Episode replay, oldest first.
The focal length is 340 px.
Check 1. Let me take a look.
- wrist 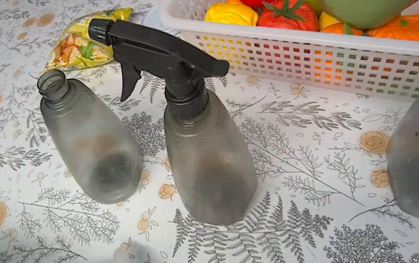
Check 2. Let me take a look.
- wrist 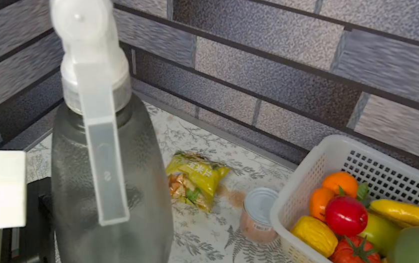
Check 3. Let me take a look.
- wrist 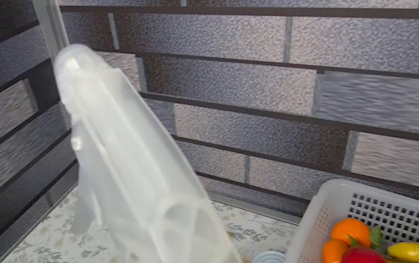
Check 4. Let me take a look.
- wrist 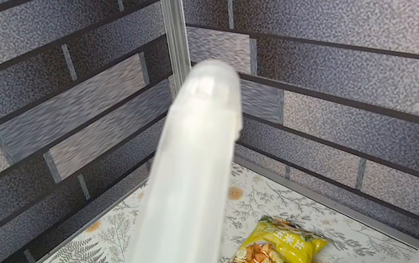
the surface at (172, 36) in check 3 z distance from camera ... 655 mm.
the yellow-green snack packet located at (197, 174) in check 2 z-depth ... 671 mm.
